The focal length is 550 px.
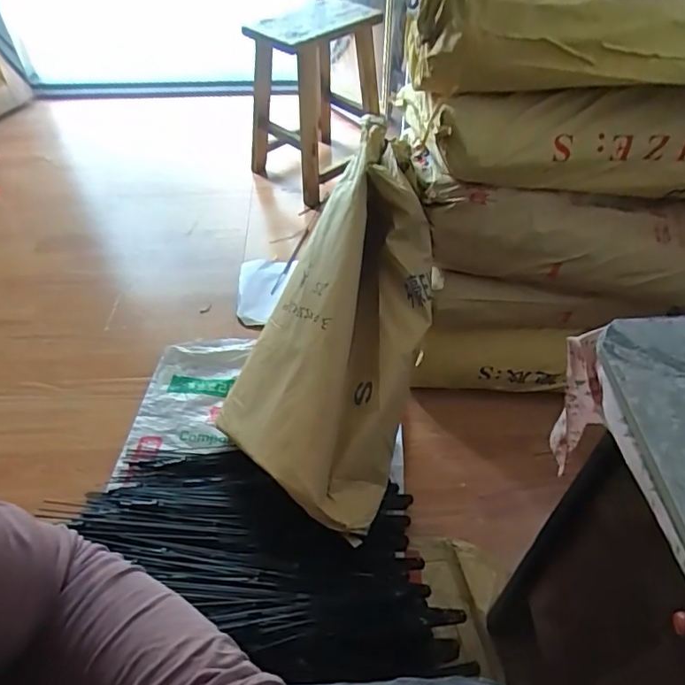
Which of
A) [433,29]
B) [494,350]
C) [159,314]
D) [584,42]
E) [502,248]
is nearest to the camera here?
[584,42]

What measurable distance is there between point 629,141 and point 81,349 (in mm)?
1446

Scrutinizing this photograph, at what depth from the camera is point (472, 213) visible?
1.104m

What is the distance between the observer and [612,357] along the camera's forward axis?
41.2cm

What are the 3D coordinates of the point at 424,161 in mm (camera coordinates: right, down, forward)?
(177, -392, 1188)

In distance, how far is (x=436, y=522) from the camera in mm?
1132

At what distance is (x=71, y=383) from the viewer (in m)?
1.471

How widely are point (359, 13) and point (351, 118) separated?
425mm

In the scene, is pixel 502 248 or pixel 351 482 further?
pixel 502 248

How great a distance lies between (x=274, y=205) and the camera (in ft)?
7.227

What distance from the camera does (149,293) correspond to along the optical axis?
1.762 m

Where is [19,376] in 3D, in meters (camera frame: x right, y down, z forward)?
(-0.884, 0.093, 1.500)

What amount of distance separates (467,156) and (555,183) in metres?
0.207

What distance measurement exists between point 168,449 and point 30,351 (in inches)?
23.73

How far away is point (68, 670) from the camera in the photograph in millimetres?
239

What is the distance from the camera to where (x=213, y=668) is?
0.244 metres

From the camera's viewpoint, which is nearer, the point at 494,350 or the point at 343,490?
the point at 343,490

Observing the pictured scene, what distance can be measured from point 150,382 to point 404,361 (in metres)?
0.704

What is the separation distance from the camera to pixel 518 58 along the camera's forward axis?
0.935 metres

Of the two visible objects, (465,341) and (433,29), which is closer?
(433,29)

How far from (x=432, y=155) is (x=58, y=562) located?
1.052 m

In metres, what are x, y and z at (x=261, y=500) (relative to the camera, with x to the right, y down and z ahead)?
(-0.163, 0.318, 1.104)

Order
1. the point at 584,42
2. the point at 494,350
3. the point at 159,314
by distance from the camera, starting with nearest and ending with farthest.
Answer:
the point at 584,42 < the point at 494,350 < the point at 159,314
